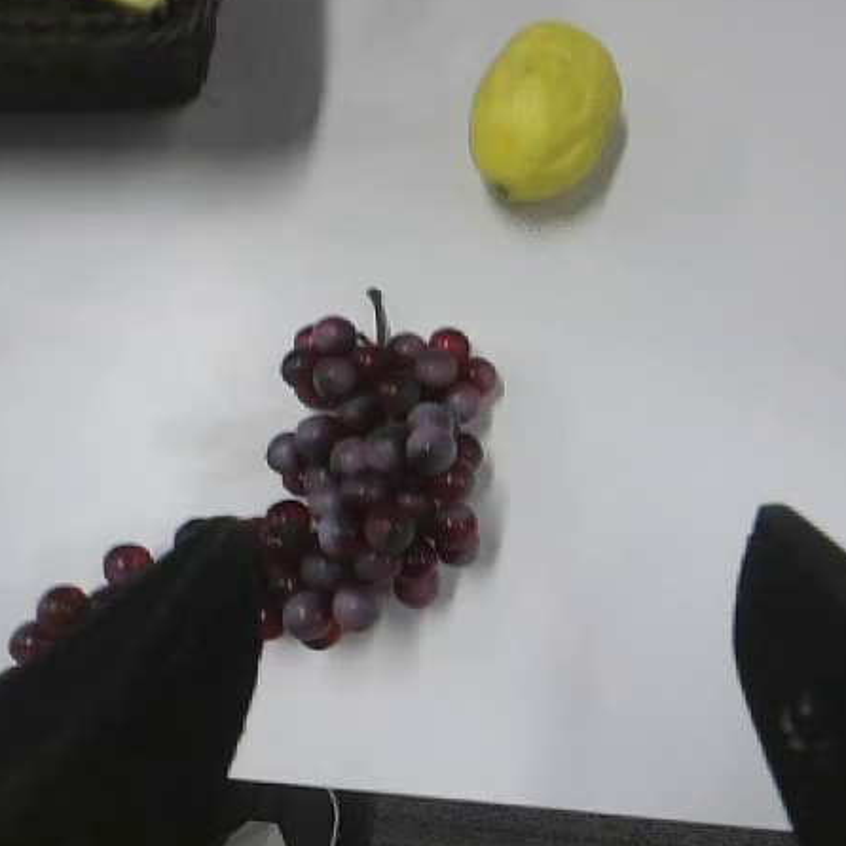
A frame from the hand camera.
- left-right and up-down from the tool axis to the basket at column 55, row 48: 156 millimetres to the left, then 46 millimetres up.
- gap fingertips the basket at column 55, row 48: 310 millimetres.
